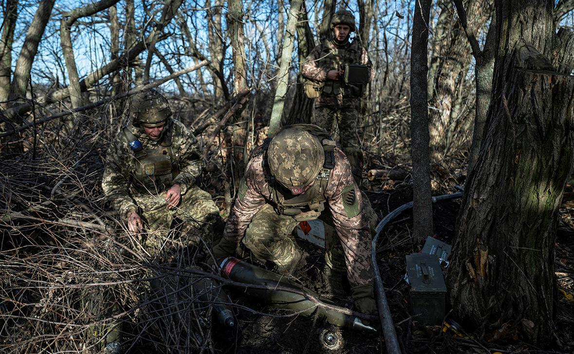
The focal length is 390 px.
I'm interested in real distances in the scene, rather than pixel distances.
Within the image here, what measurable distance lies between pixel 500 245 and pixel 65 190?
4.05m

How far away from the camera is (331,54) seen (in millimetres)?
5594

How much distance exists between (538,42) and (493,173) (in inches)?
33.1

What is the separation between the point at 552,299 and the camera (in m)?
2.61

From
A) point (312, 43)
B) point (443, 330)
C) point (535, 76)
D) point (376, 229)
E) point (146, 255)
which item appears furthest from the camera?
point (312, 43)

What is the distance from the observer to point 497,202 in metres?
2.56

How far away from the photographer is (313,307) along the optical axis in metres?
2.94

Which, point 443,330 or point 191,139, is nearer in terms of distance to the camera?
point 443,330

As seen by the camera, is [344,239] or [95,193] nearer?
[344,239]

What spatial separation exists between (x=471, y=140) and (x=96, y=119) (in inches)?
242

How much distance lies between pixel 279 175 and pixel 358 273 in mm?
964

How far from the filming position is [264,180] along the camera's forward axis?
10.3 ft

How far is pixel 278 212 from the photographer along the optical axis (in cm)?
340

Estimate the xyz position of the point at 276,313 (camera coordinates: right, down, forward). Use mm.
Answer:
(-88, 1104, 3158)

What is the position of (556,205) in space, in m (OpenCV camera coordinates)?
(1.67, 0.18, 2.42)

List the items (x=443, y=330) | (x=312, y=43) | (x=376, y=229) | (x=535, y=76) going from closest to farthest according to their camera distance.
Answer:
(x=535, y=76), (x=443, y=330), (x=376, y=229), (x=312, y=43)

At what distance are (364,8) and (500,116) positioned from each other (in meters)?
5.72

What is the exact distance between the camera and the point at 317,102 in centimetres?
570

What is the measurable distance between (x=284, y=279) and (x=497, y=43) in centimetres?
236

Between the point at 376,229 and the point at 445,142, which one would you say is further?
the point at 445,142

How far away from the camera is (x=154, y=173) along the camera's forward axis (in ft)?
14.0

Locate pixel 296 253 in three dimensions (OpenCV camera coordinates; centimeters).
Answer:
(9, 71, 364)

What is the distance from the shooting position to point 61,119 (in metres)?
4.95
